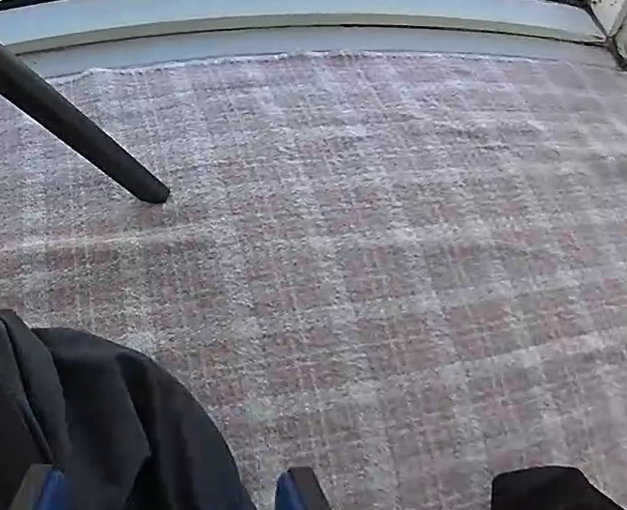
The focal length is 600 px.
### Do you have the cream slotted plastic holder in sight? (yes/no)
No.

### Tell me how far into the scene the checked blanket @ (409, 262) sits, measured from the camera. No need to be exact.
31cm.

